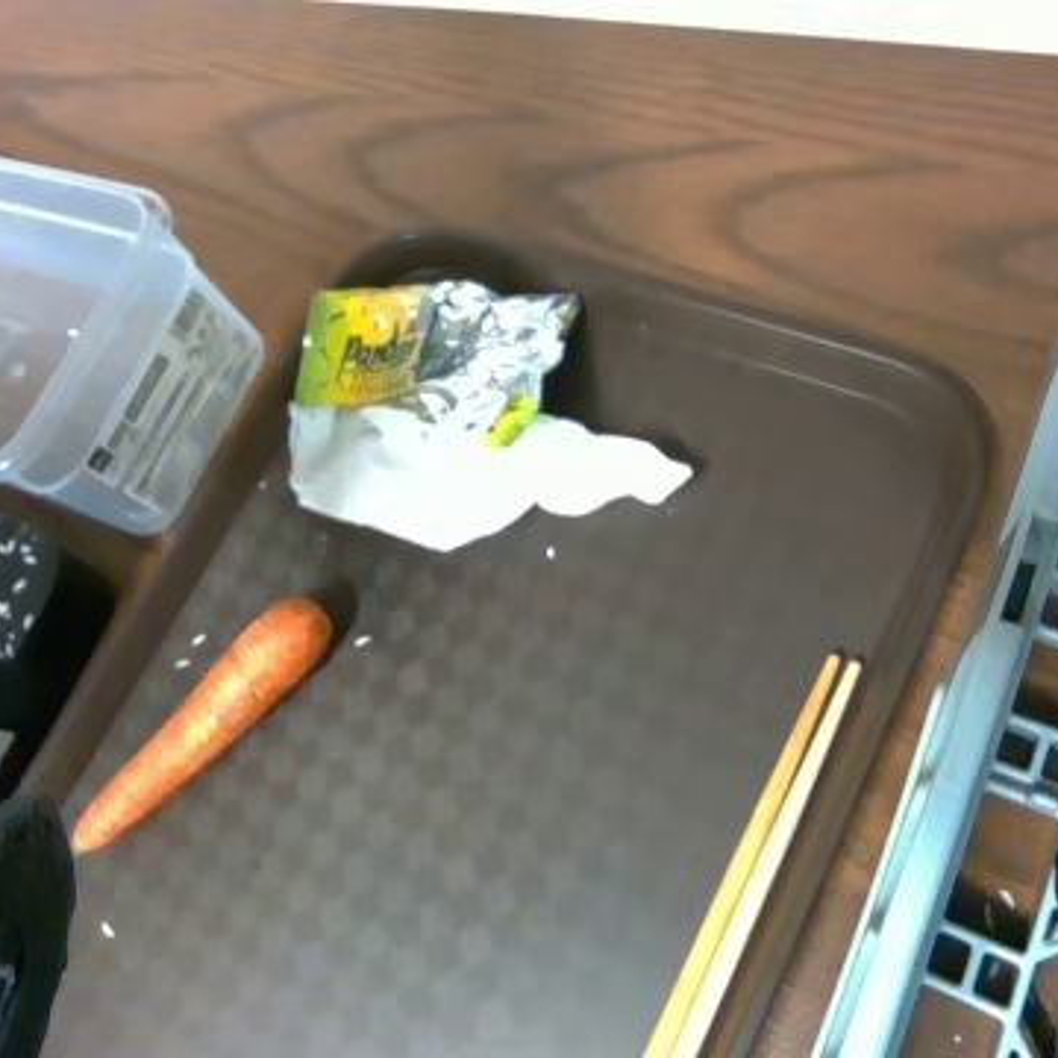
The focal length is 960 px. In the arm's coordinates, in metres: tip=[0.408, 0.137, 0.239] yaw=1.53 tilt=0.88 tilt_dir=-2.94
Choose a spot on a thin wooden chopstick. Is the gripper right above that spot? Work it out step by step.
Thin wooden chopstick: pixel (745, 856)
Going straight down, the gripper lands at: (787, 922)
Offset right in the picture ~ -0.012 m
Offset up in the picture ~ 0.021 m
Picture right, in the arm's axes = (cos(yaw), sin(yaw)) = (cos(1.53), sin(1.53)) = (0.041, 0.999)
Picture up, in the arm's axes = (-sin(yaw), cos(yaw)) = (-0.999, 0.041)
Move = offset right * picture right + offset up * picture up = -0.012 * (0.041, 0.999) + 0.021 * (-0.999, 0.041) = (-0.021, -0.011) m
Target = tip + move = (0.408, 0.137) + (-0.021, -0.011) = (0.387, 0.126) m
Distance to move = sqrt((-0.021)**2 + (-0.011)**2) = 0.024 m
Lined up (within 0.02 m)? 0.024 >= 0.02, so no
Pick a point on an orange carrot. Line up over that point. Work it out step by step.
Orange carrot: pixel (274, 650)
Going straight down, the gripper lands at: (787, 922)
Offset right in the picture ~ -0.188 m
Offset up in the picture ~ 0.097 m
Picture right, in the arm's axes = (cos(yaw), sin(yaw)) = (cos(1.53), sin(1.53)) = (0.041, 0.999)
Picture up, in the arm's axes = (-sin(yaw), cos(yaw)) = (-0.999, 0.041)
Move = offset right * picture right + offset up * picture up = -0.188 * (0.041, 0.999) + 0.097 * (-0.999, 0.041) = (-0.105, -0.184) m
Target = tip + move = (0.408, 0.137) + (-0.105, -0.184) = (0.303, -0.047) m
Distance to move = sqrt((-0.105)**2 + (-0.184)**2) = 0.212 m
Lined up before moving (within 0.02 m)? 0.212 >= 0.02, so no
